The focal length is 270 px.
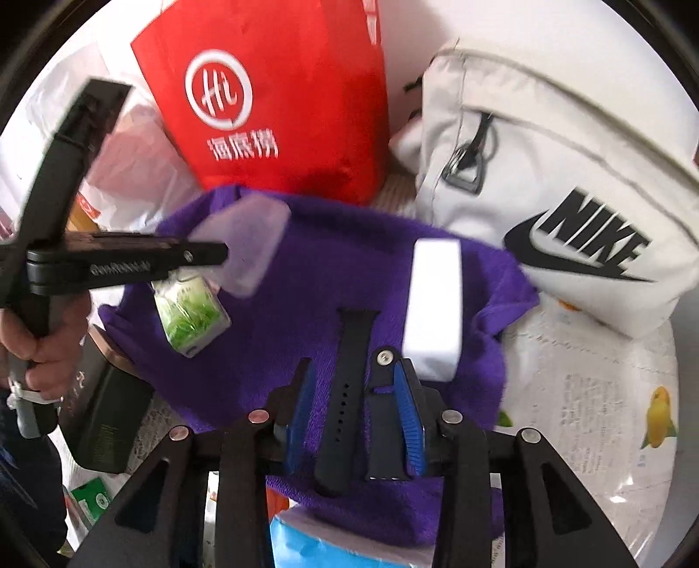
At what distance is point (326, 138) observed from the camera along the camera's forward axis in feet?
0.613

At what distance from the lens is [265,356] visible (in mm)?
195

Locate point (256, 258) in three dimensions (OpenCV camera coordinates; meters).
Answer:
(-0.078, -0.030, 0.201)

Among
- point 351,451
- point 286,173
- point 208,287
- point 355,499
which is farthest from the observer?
point 286,173

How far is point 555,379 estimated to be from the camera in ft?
0.515

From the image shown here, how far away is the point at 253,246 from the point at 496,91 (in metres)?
0.218

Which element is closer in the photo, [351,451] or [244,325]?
[351,451]

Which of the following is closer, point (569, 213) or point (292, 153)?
point (569, 213)

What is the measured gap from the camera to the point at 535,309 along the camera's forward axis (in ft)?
0.620

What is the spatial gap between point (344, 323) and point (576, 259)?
0.608 ft

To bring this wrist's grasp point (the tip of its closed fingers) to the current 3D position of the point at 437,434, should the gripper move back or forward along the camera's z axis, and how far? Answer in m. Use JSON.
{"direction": "back", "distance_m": 0.058}

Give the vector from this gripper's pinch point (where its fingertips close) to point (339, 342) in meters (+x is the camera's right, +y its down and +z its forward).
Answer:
(-0.013, -0.003, 0.065)

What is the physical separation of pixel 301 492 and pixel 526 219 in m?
0.223

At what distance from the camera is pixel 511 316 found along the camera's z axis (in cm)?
15.4

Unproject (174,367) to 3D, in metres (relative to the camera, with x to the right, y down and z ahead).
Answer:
(-0.156, 0.061, 0.189)

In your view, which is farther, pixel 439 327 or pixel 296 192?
pixel 296 192

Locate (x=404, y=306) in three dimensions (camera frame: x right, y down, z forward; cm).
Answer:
(3.7, 0.7, 20.3)

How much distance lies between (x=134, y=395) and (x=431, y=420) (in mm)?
239

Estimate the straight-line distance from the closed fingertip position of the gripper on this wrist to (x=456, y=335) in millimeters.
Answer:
53

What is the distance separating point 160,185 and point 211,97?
0.539 feet

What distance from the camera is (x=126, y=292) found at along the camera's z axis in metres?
0.210

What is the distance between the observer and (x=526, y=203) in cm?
14.9

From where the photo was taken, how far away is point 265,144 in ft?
0.676

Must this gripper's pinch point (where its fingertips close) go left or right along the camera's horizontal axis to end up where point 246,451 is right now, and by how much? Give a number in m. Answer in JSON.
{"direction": "left", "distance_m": 0.030}

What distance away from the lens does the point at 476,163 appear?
0.162 m

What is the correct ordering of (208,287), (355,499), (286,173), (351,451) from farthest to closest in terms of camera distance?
(286,173)
(208,287)
(351,451)
(355,499)

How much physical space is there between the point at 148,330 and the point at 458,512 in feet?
0.969
